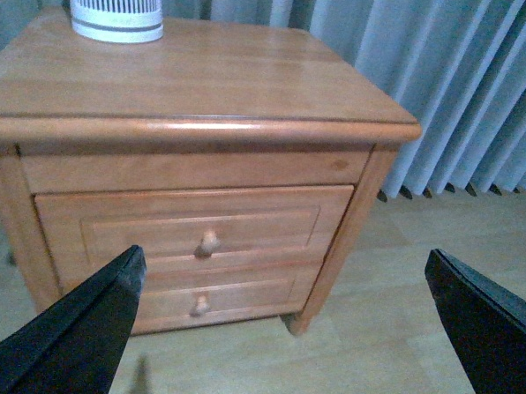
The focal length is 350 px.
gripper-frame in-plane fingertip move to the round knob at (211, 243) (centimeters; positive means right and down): (-6.2, 22.2)
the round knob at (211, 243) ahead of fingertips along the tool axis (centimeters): 28.2
